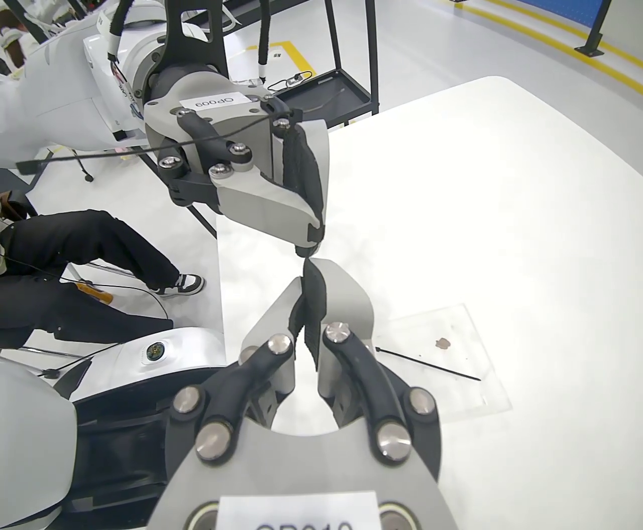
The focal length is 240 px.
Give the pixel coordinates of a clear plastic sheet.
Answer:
[452, 332]

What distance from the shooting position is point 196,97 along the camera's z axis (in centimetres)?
13.2

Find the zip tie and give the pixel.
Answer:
(99, 156)

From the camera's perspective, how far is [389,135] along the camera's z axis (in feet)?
1.335

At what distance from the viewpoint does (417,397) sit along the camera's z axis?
0.066 meters

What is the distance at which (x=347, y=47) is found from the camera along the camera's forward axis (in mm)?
1623

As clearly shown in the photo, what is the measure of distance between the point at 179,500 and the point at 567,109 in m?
1.678

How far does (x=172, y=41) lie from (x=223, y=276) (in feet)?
0.843

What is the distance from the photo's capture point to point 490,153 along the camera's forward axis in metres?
0.341

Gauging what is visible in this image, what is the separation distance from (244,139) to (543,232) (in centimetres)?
34.0

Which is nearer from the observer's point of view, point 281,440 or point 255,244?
point 281,440

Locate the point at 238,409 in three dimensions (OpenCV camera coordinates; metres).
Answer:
(-0.019, 0.039, 0.064)

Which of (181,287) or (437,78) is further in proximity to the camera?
(437,78)

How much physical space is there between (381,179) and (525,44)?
184.0cm

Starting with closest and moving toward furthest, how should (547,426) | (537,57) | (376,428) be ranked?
(376,428) < (547,426) < (537,57)

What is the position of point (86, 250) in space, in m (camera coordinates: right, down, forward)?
(-0.594, -0.028, 0.632)

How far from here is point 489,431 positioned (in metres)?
0.203

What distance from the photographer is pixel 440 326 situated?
0.838 ft

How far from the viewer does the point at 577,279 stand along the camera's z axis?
0.784 feet
